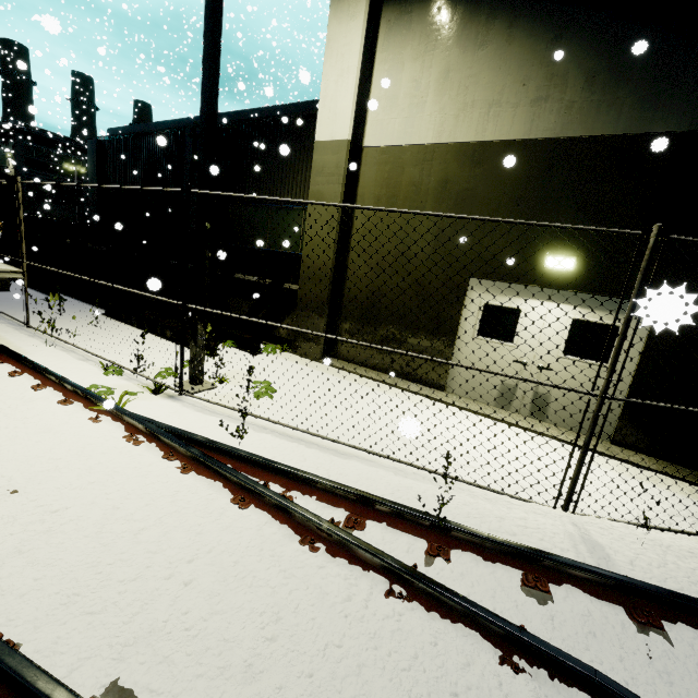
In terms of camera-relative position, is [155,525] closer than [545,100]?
Yes

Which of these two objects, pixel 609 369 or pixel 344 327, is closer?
pixel 609 369

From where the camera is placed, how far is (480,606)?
231 centimetres

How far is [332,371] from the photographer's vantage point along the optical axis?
8164mm

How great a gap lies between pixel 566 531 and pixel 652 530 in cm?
125

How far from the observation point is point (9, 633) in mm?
1910

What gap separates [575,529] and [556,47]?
7.37 meters

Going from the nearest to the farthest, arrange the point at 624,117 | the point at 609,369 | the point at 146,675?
the point at 146,675 → the point at 609,369 → the point at 624,117

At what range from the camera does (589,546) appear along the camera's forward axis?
3.21 metres

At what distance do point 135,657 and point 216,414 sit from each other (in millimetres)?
3280

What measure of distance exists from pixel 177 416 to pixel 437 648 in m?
3.89

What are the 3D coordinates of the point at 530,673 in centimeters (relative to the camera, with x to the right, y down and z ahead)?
(109, 195, 210)

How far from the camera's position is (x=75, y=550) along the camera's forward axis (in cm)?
248

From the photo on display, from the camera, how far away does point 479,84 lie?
6.54m

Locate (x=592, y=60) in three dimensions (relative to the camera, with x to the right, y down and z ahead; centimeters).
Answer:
(394, -466, 564)

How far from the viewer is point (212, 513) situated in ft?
9.91

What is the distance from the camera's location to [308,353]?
29.0ft

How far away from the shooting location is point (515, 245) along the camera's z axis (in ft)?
21.5

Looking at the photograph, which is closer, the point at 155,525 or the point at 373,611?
the point at 373,611

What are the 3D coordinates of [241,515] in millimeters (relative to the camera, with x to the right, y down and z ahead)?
(-929, 1438, 3018)

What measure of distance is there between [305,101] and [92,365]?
19081mm

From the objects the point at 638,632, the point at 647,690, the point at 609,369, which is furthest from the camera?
the point at 609,369

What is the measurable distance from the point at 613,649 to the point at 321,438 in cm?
347
